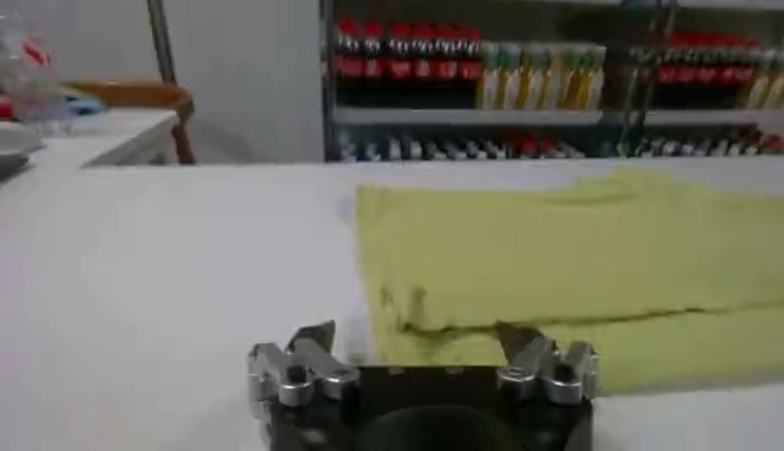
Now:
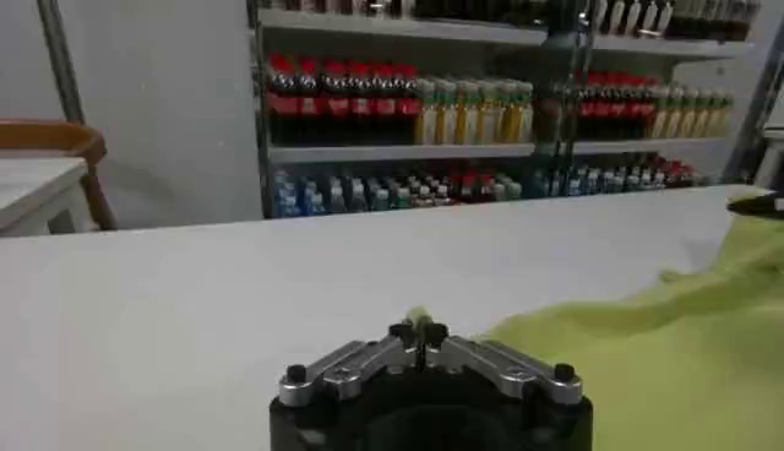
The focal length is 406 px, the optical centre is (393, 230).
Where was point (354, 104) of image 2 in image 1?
[416, 66]
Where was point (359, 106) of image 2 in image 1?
[421, 68]
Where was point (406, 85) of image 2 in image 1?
[468, 48]
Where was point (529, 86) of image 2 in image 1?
[602, 49]
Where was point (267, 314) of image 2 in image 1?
[309, 230]
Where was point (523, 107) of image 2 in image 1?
[594, 72]
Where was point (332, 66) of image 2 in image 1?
[397, 30]
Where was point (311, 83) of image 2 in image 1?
[375, 46]
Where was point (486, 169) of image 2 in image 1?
[549, 137]
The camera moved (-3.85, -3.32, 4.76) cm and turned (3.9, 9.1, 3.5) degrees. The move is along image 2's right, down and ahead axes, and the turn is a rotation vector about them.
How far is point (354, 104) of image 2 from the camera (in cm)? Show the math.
In image 1: (416, 66)
Lens distortion: small
Corrected for the turn = (416, 66) rotated by (-3.9, -9.1, -3.5) degrees = (343, 97)
Disparity in x = 343 - 354 = -11 px
Pixels from centre = 343 - 393 = -50 px
Depth = (focal length * move right - pixels from centre * move ahead) / disparity = (406 * (-3.85) - (-50) * 4.76) / (-11) = (-1563.1 - (-238)) / (-11) = -1325.1 / (-11) = 120.5 cm
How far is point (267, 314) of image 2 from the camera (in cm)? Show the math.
In image 1: (309, 230)
Lens distortion: small
Corrected for the turn = (309, 230) rotated by (-3.9, -9.1, -3.5) degrees = (240, 266)
Disparity in y = 266 - 314 = -48 px
Pixels from centre = 266 - 230 = 36 px
Depth = (focal length * move down - pixels from centre * move ahead) / disparity = (406 * (-3.32) - 36 * 4.76) / (-48) = (-1347.92 - 171.36) / (-48) = -1519.28 / (-48) = 31.7 cm
